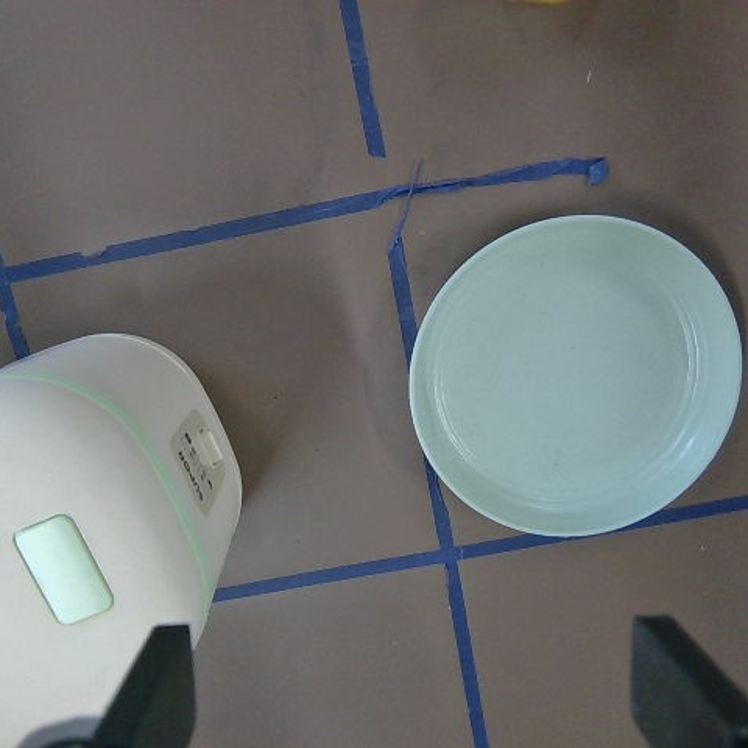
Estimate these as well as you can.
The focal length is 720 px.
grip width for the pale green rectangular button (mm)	26
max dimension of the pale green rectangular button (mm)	44
